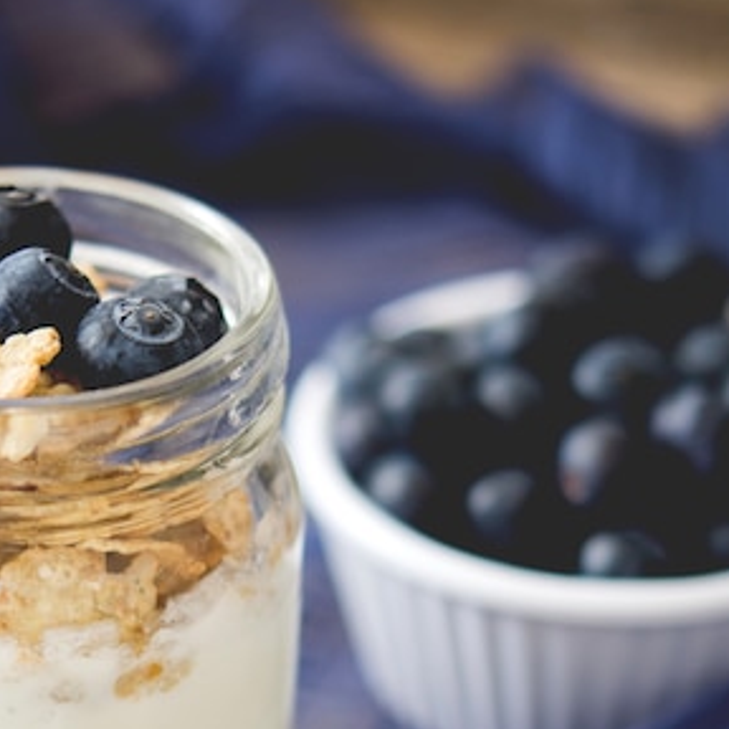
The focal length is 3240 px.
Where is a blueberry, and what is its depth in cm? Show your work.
Location: (130, 342)
Endpoints: (59, 360), (193, 327)
Apparent span = sqrt((193 - 59)^2 + (360 - 327)^2) = 138 px
Actual span: about 1.8 cm
Depth = focal length * actual span / apparent span = 3240 * 1.8 / 138 = 42.3 cm
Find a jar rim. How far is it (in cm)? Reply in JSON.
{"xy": [69, 191], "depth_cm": 46.6}
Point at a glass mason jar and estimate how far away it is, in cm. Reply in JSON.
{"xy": [6, 664], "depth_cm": 41.0}
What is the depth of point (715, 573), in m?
0.538
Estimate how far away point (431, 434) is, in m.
0.548
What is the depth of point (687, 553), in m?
0.538
